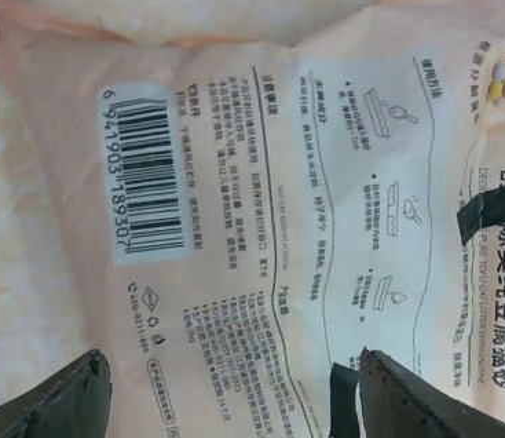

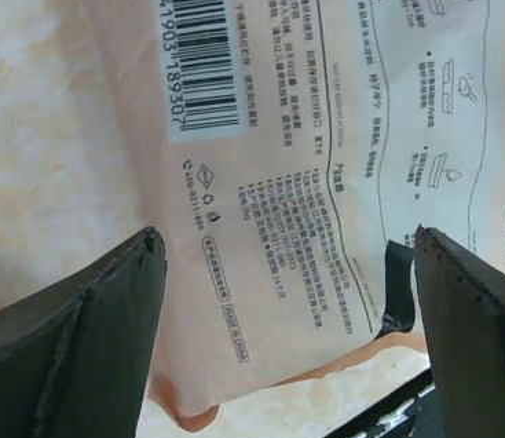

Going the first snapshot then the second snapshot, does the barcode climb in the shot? Yes
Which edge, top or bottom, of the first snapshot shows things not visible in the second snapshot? Top
